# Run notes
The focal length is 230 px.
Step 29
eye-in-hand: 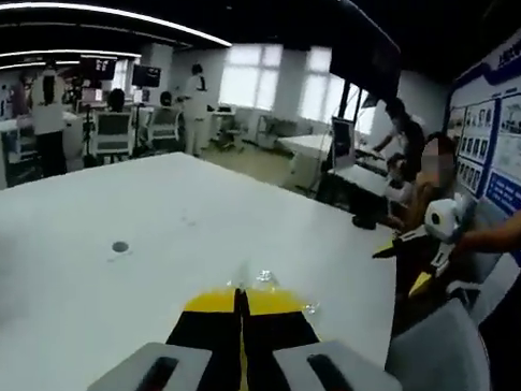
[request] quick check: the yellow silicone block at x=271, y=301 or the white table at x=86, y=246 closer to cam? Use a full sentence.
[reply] Depth-wise, of the yellow silicone block at x=271, y=301 and the white table at x=86, y=246, the nearer is the yellow silicone block.
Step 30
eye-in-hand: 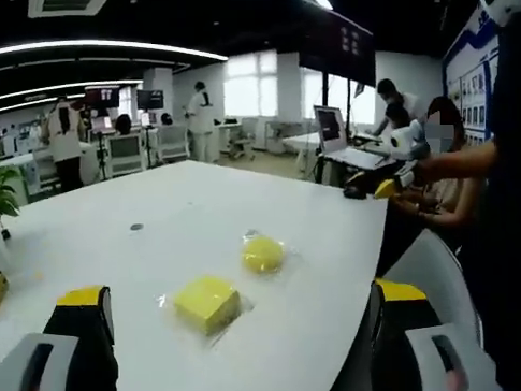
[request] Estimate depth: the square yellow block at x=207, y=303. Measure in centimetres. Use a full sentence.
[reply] The square yellow block at x=207, y=303 sits 31 cm from the camera.
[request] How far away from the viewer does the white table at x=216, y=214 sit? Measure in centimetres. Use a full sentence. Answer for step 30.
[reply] The depth of the white table at x=216, y=214 is 69 cm.
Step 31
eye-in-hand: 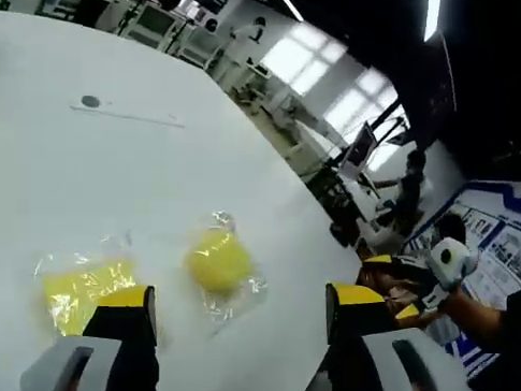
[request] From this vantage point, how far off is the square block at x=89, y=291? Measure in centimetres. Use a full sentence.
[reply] Looking through the camera, the square block at x=89, y=291 is about 13 cm away.
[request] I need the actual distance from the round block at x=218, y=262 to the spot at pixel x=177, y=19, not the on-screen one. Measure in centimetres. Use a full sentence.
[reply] The distance separating the round block at x=218, y=262 and the spot at pixel x=177, y=19 is roughly 246 cm.
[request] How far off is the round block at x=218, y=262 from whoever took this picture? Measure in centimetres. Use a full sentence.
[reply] From the lens, the round block at x=218, y=262 is about 26 cm away.
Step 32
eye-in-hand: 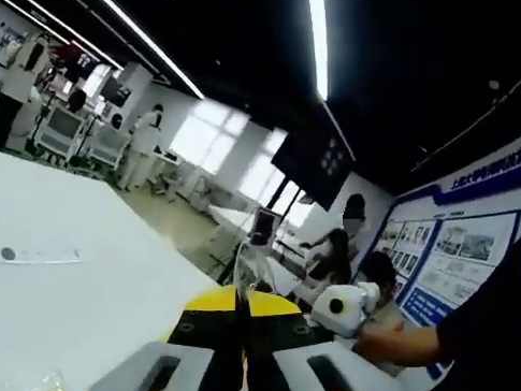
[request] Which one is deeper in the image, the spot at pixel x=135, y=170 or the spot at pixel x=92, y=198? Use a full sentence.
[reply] Between the spot at pixel x=135, y=170 and the spot at pixel x=92, y=198, the one that lies farther from the camera is the spot at pixel x=135, y=170.
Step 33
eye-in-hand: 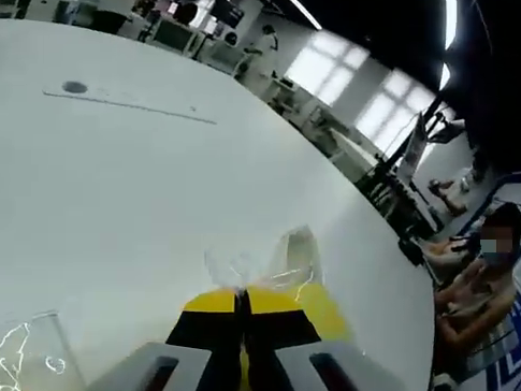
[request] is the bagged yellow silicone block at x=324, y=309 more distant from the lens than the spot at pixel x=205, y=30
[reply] No
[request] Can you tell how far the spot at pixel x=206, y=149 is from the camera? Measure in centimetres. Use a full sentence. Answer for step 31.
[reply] The camera is separated from the spot at pixel x=206, y=149 by 50 cm.
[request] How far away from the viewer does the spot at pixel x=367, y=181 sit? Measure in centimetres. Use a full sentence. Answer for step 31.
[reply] The spot at pixel x=367, y=181 appears at a camera distance of 159 cm.
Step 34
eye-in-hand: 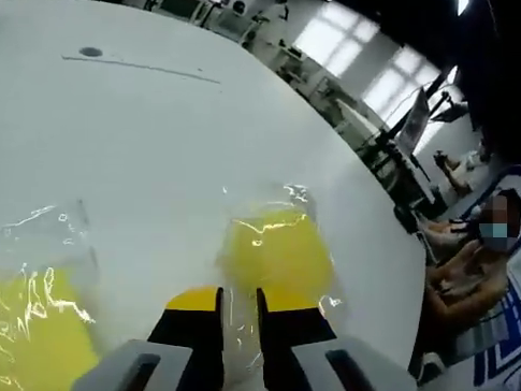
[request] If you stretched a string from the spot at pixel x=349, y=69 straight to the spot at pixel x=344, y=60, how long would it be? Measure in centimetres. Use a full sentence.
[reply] A straight line from the spot at pixel x=349, y=69 to the spot at pixel x=344, y=60 would be 27 cm long.
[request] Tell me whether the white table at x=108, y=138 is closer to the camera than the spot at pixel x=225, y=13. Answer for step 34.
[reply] Yes
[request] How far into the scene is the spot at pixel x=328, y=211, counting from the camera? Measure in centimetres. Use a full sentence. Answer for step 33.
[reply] The distance between the lens and the spot at pixel x=328, y=211 is 38 cm.
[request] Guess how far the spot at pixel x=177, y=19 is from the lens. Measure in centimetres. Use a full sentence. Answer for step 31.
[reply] Looking through the camera, the spot at pixel x=177, y=19 is about 169 cm away.
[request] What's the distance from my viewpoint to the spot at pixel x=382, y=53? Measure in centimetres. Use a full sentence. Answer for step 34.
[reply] Measured from the camera, the spot at pixel x=382, y=53 is 357 cm away.
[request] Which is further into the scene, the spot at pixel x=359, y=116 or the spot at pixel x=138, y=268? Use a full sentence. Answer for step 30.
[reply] For the spot at pixel x=359, y=116 versus the spot at pixel x=138, y=268, the deeper object is the spot at pixel x=359, y=116.
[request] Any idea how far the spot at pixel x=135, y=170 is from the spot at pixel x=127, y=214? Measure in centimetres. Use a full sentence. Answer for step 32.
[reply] In the real scene, the spot at pixel x=135, y=170 and the spot at pixel x=127, y=214 are separated by 294 cm, point to point.
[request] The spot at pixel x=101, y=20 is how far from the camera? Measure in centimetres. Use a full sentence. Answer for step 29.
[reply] The picture puts the spot at pixel x=101, y=20 at a depth of 285 cm.
